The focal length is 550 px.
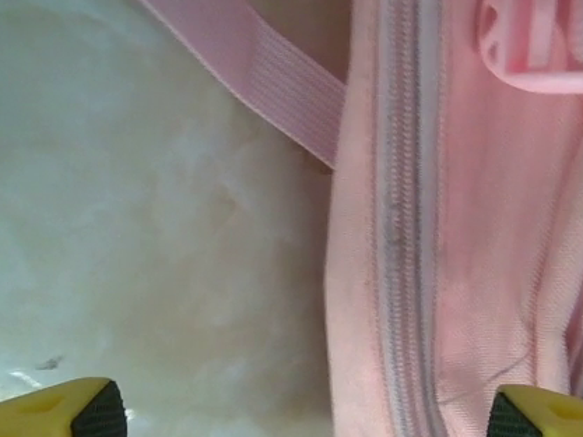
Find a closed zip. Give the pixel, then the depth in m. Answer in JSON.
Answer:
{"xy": [401, 218], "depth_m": 0.140}

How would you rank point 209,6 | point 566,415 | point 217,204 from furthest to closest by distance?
point 217,204
point 209,6
point 566,415

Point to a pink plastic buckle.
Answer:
(576,2)

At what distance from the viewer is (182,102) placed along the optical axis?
0.17 metres

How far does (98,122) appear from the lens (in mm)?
154

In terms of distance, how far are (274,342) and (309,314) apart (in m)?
0.02

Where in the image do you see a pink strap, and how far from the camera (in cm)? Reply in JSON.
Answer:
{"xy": [213, 23], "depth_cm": 16.8}

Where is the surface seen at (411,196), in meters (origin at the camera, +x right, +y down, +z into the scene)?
(0.030, -0.006, 0.139)

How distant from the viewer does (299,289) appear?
0.22 metres

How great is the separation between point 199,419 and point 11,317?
0.266ft

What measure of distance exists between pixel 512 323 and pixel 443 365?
0.02 metres

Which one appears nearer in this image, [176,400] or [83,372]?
[83,372]

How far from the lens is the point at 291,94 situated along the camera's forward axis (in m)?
0.19

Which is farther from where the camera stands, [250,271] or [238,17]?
[250,271]

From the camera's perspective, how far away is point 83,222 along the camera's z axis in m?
0.16

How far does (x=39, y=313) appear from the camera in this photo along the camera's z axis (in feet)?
0.52

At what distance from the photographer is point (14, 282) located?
151 mm

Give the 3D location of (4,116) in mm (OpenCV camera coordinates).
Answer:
(-73, -26, 139)

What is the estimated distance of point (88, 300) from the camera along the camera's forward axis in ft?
0.54

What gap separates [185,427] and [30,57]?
0.441ft
